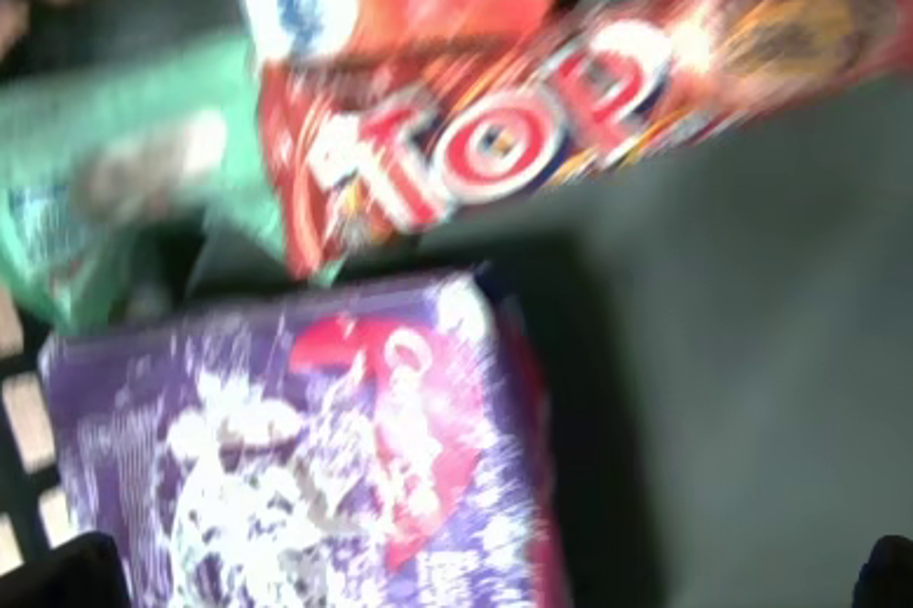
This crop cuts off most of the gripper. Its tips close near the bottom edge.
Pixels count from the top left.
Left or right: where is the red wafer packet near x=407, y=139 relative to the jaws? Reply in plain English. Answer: Left, I think.
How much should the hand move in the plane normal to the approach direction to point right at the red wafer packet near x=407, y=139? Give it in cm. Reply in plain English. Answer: Shift 1.9 centimetres to the left and 2.9 centimetres up.
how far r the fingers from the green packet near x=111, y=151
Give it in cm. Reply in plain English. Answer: 15.8 centimetres away.
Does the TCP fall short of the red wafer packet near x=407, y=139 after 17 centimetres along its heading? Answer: Nope.
